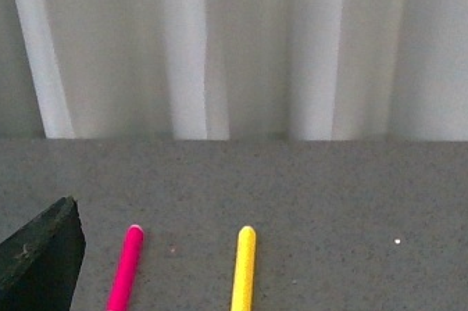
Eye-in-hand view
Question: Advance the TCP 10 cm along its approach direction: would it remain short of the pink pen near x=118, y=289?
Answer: yes

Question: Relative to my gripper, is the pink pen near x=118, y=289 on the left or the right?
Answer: I'm going with left.

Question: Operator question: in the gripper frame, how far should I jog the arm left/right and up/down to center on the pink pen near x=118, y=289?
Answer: You'd move 11.7 cm to the left and 28.7 cm down.

